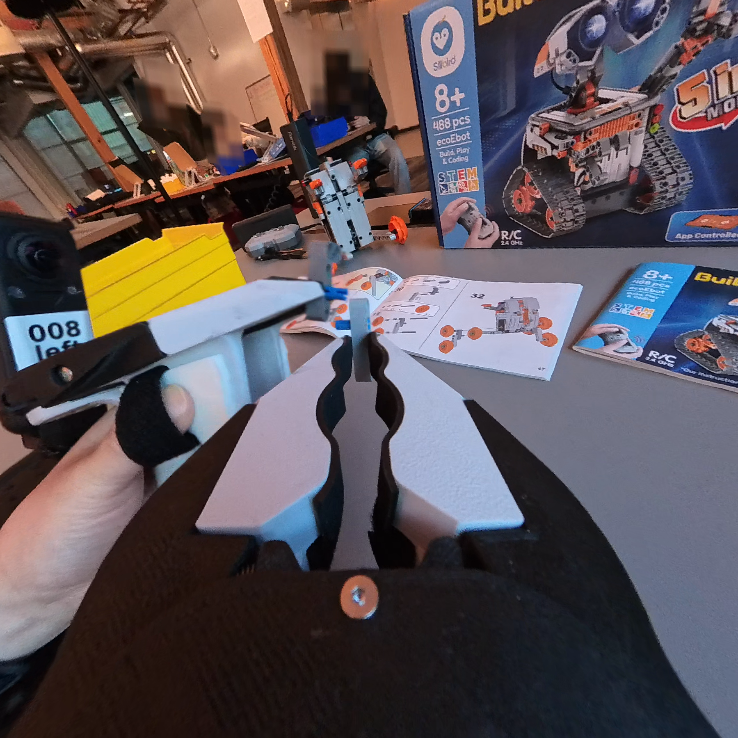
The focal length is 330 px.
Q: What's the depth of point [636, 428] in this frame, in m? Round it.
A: Approx. 0.18 m
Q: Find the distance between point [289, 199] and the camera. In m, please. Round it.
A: Approx. 3.20 m
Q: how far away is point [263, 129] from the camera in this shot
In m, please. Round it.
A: Approx. 3.49 m
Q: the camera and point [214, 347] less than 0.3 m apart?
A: Yep
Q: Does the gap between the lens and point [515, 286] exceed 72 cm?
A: Nope
